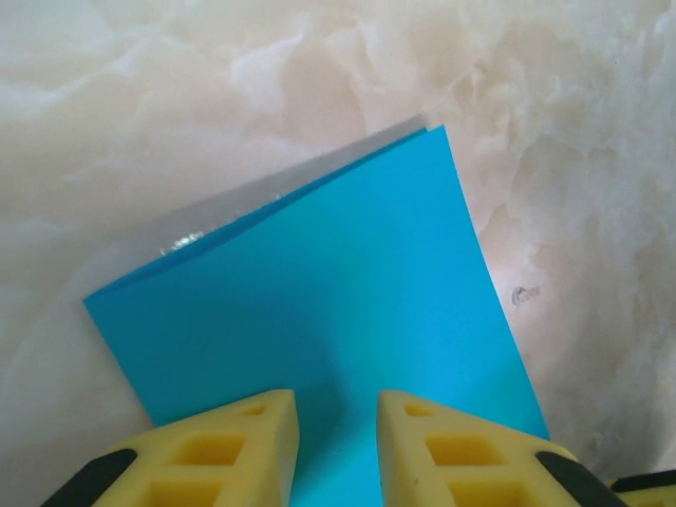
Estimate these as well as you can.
- I'm wondering how far pixel [388, 227] is from pixel [393, 468].
A: 23 centimeters
B: 6 centimeters
C: 9 centimeters
D: 14 centimeters
- B
- Quick check: how far is pixel [243, 148] from pixel [653, 221]?
A: 2 centimeters
B: 4 centimeters
C: 9 centimeters
D: 18 centimeters
- D
- Quick one: depth of pixel [393, 468]?
A: 2 centimeters
B: 5 centimeters
C: 7 centimeters
D: 3 centimeters
- C
- Tell me the distance from the viewpoint to pixel [98, 396].
A: 4 centimeters
B: 5 centimeters
C: 8 centimeters
- C
- How far is pixel [194, 47] from me, looking through this camera?
A: 31 centimeters
B: 20 centimeters
C: 13 centimeters
D: 9 centimeters
- D
